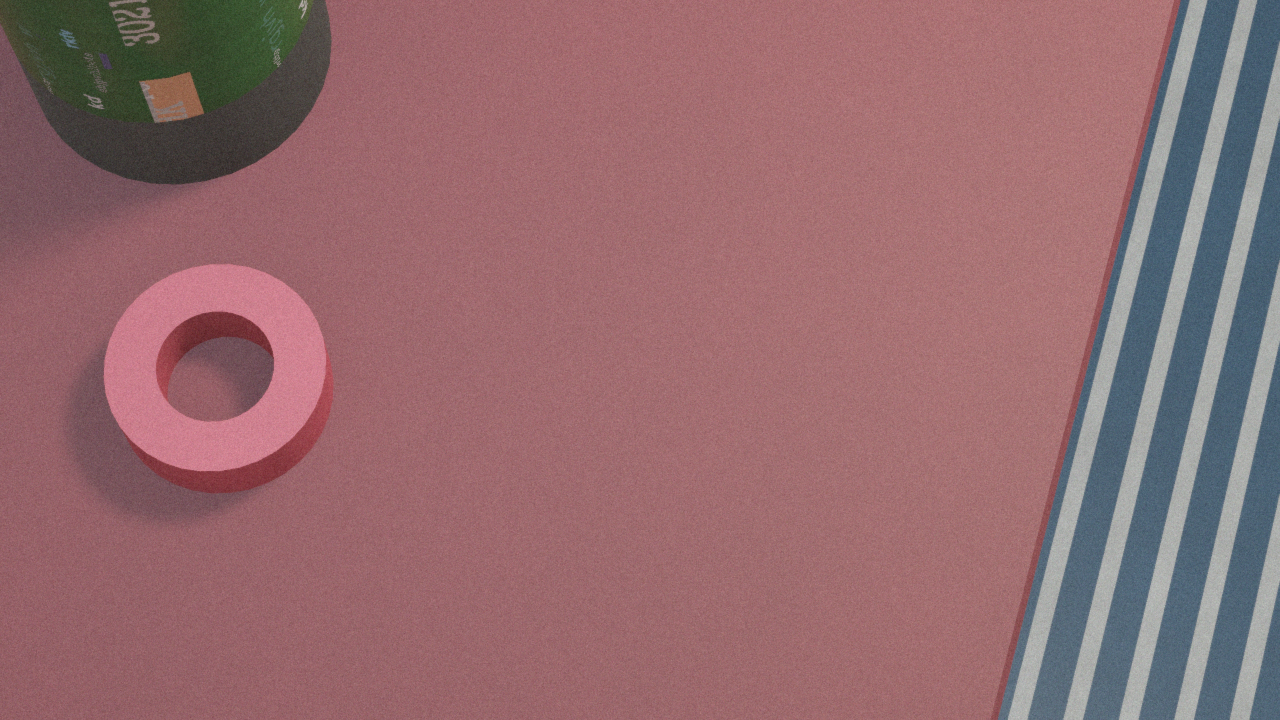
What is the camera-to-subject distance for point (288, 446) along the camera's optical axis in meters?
0.695

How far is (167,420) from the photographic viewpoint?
0.694 m

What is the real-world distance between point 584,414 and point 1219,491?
106.9 cm

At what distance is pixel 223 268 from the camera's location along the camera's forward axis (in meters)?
0.710

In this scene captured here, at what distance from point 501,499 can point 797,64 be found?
157 millimetres

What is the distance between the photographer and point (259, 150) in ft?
2.420

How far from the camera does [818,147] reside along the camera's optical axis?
74.5 centimetres

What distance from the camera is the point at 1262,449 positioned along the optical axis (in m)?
1.716

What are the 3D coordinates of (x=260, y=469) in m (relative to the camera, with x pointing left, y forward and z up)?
(0.102, 0.696, -0.029)

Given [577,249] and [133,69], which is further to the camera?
[577,249]

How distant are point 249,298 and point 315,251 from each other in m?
0.033

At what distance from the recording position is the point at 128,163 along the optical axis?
2.394ft

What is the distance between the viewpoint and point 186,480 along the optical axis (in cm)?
69.9

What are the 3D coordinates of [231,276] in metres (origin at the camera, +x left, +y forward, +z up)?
(0.112, 0.709, 0.023)

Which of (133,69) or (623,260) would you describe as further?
(623,260)

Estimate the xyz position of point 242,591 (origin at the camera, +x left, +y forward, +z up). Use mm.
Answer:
(107, 697, -62)

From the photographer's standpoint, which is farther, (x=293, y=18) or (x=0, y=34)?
(x=0, y=34)

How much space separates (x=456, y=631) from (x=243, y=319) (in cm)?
10.4

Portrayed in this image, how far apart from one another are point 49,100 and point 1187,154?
1.209m

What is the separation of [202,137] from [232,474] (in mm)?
96

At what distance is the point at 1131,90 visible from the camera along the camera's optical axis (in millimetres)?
752
